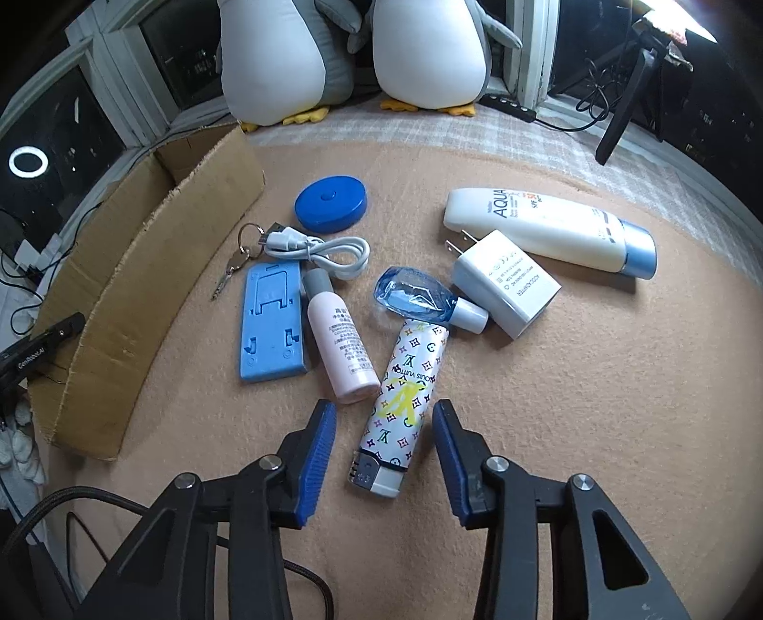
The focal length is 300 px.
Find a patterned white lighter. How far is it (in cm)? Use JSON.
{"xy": [406, 396], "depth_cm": 12.5}
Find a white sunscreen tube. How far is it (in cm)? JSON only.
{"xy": [549, 229], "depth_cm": 13.9}
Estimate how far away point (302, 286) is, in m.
0.165
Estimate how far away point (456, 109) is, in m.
0.241
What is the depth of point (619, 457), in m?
0.106
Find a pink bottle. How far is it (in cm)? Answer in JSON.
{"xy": [341, 351], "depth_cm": 12.8}
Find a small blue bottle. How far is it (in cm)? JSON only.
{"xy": [415, 296], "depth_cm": 14.2}
